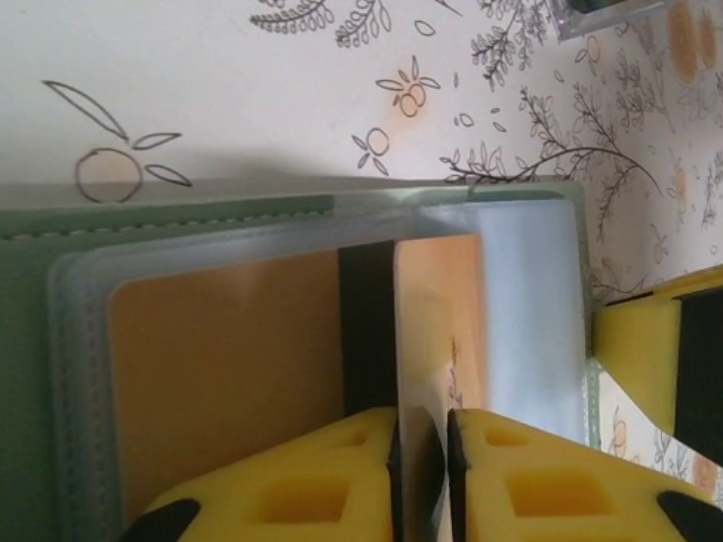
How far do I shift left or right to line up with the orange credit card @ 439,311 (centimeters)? right by 0.2 cm
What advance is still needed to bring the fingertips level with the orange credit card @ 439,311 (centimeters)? 1.2 cm
